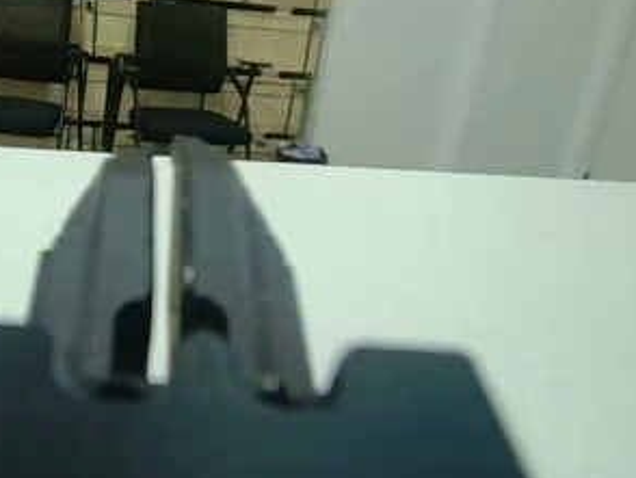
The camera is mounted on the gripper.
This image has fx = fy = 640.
The depth of pixel column 290, row 130 exceeds that of pixel column 520, row 182 by 7.0ft.
In camera coordinates, pixel column 353, row 182 has a depth of 2.1ft.
Seen from the camera, pixel column 580, row 137 lies at a depth of 9.5ft.
Measured from the camera, pixel column 535, row 117 is 9.3ft away.
The depth of pixel column 258, row 59 is 9.0ft.
